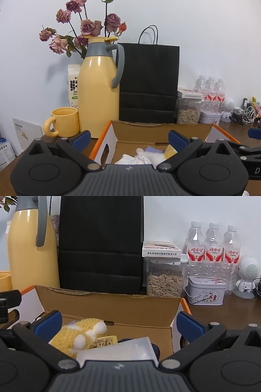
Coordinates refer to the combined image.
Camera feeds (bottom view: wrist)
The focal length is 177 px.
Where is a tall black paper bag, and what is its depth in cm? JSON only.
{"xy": [100, 236], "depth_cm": 48.8}
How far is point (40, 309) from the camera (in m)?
0.376
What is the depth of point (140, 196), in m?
0.425
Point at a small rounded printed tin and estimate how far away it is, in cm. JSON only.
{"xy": [206, 292], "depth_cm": 43.3}
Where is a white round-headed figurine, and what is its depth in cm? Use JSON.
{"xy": [248, 279], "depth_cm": 47.1}
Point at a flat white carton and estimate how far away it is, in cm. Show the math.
Location: (160, 248)
Endpoints: (142, 248), (181, 250)
Size in pixels = √((181 - 142)² + (250 - 248)²) = 39 px
True size ≈ 9.6 cm
Distance = focal length × true size / size in pixels = 177 × 9.6 / 39 = 43.6 cm
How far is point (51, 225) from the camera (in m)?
0.427
